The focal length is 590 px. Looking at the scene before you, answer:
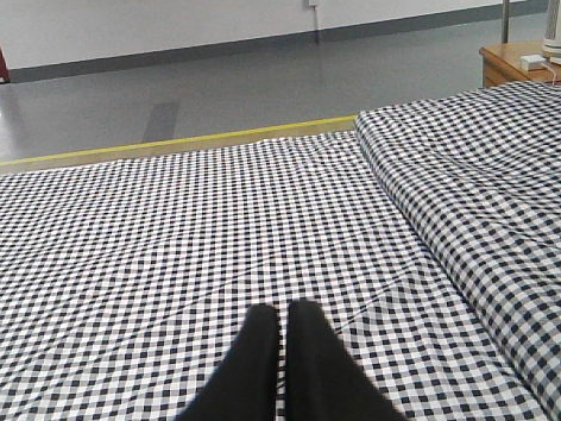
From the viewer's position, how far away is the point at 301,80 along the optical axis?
3.591 meters

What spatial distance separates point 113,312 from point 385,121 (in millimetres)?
731

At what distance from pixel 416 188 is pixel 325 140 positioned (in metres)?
0.433

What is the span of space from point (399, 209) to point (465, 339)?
13.77 inches

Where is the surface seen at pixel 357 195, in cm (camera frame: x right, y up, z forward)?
(14.9, 2.9, 114.3)

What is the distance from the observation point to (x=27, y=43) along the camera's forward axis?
4.198 meters

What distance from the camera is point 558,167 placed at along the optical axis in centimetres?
98.8

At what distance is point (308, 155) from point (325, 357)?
1270 millimetres

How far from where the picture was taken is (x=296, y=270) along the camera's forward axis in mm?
943

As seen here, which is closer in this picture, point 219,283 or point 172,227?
point 219,283

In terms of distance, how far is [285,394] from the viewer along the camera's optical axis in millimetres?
122

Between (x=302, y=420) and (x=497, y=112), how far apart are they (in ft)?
4.076

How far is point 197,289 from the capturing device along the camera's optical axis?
3.062 ft

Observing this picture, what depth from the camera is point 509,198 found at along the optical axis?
91.3 cm

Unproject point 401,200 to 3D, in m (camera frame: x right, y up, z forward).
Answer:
(0.218, 0.018, 1.062)

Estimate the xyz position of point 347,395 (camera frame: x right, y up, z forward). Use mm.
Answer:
(9, -26, 83)

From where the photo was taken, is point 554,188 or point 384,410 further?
point 554,188

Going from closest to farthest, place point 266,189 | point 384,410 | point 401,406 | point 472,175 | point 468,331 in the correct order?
1. point 384,410
2. point 401,406
3. point 468,331
4. point 472,175
5. point 266,189

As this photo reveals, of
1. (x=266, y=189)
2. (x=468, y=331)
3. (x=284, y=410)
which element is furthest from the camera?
(x=266, y=189)

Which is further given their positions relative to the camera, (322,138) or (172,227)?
(322,138)

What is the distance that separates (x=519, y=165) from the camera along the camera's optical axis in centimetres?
103.5

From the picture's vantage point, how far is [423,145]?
1182 millimetres
